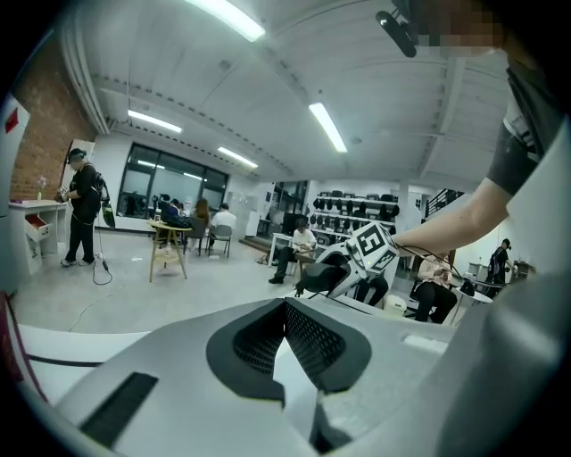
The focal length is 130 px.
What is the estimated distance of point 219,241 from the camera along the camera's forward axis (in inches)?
164.44

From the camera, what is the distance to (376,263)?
23.2 centimetres

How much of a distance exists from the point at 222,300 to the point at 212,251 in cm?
200.2

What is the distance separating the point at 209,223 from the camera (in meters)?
2.429

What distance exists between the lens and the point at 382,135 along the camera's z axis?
178.2cm

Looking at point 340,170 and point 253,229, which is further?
point 253,229

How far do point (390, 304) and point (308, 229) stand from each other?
1.552 metres

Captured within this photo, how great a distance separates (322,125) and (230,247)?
12.132 ft

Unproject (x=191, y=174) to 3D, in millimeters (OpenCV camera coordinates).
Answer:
(-3025, -1738, 3650)

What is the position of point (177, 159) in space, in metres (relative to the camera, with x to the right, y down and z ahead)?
(-3.362, -2.148, 3.241)

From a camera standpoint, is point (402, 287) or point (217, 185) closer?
point (402, 287)

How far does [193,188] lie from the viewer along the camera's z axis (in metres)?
3.768

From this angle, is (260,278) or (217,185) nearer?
(260,278)

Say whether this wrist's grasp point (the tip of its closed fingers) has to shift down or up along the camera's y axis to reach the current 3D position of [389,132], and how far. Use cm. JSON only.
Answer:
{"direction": "up", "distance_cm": 167.8}

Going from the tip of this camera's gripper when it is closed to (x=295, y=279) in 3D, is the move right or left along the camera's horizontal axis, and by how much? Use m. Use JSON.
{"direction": "right", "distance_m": 0.186}

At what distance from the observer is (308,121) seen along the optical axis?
202.1 cm

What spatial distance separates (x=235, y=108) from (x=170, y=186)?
3022 mm

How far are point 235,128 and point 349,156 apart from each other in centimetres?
269.1

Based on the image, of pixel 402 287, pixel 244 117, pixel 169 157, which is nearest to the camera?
pixel 244 117

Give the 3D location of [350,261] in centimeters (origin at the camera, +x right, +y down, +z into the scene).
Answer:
(15.3, 7.8, 29.8)

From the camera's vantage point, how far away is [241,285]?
1852 millimetres

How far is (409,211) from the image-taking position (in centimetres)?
390.4

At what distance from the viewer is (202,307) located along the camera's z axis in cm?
113.9

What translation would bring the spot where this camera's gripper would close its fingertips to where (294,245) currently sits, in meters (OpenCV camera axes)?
(0.153, 0.251, 2.216)

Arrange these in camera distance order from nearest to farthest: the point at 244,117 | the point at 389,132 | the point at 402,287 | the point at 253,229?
the point at 389,132 < the point at 244,117 < the point at 402,287 < the point at 253,229

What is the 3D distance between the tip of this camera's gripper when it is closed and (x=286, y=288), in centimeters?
216.0

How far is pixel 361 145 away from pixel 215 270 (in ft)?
11.958
